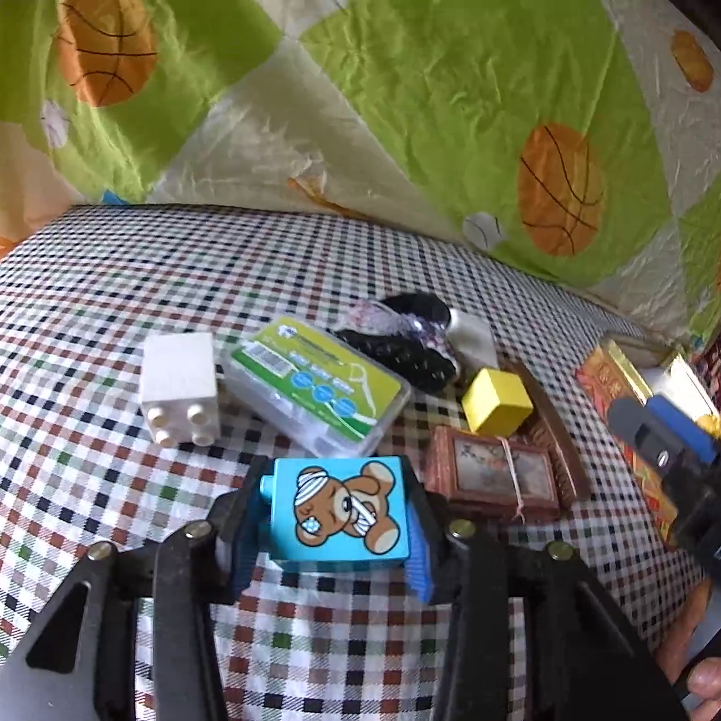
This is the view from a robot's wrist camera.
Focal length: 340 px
With respect to the bandaged bear, where is the green label in depth from the camera: farther or closer? Answer: farther
What displacement of the brown framed box @ (492, 472), in camera-frame left/right, up/down and forward/back, would make it coincide with the green label @ (318, 386)? Answer: left by 8 cm, up by 4 cm, forward by 0 cm
Which direction on screen, down or up, brings the white toy brick @ (179, 389) to the bandaged bear? Answer: down
The bandaged bear is where the yellow cube @ (496, 401) needs to go. Does it have to move closer to the camera or farther from the camera? Answer: closer
Which way, left or right, should the bandaged bear be dragged across the image to reach the yellow cube @ (496, 401)? Answer: right
In relation to the white toy brick @ (179, 389), is the bandaged bear right or left in the image? Answer: right
